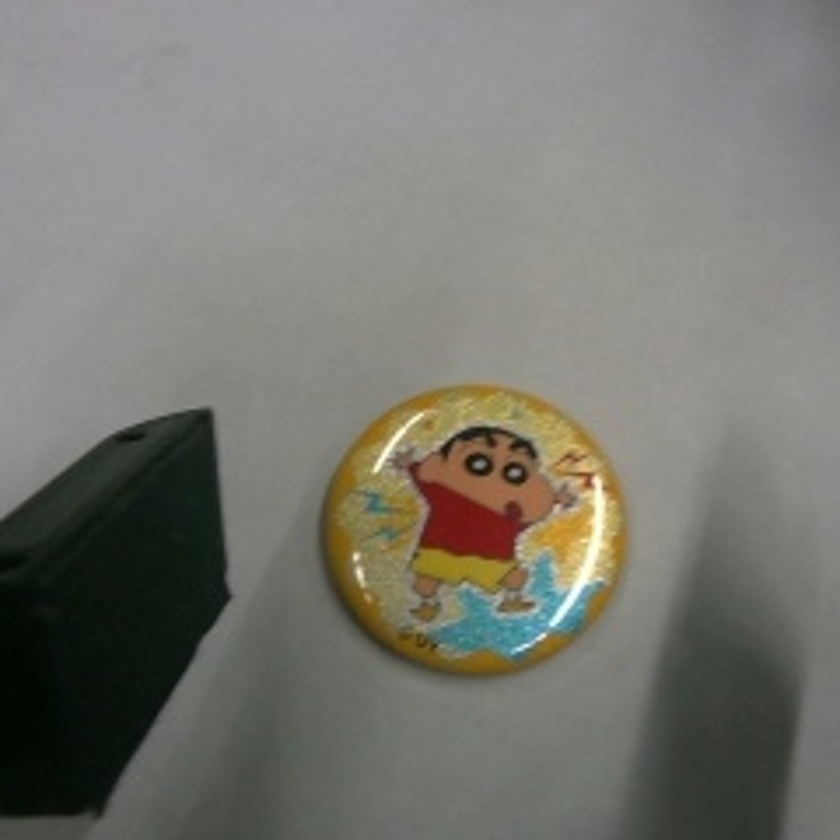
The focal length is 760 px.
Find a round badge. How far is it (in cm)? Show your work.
Position in the image: (474, 498)
Edges: (327, 530), (624, 530)
Apparent size = 624 − 327 = 297 px
Real size ≈ 4.4 cm
Distance = focal length × real size ÷ apparent size = 760 × 4.4 ÷ 297 = 11.3 cm
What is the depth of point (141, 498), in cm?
7.3
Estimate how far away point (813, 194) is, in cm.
15.5
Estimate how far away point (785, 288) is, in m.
0.143
